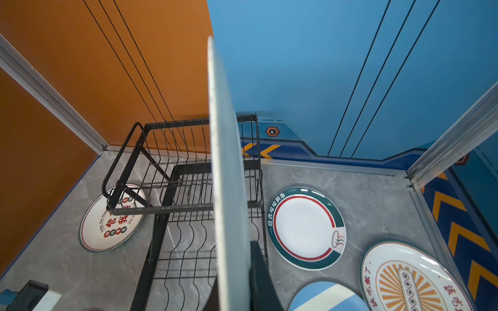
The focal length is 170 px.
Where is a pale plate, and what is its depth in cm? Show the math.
Location: (305, 223)
Edges: (280, 254), (332, 202)
Span in the image = √((332 - 280)² + (254 - 202)²) = 74 px
Physical span ≈ 19.6 cm
Distance from the camera = focal length · physical span / span in the image = 170 · 19.6 / 74 = 45.0 cm
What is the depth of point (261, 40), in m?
0.371
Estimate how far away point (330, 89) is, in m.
0.422
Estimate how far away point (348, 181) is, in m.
0.544
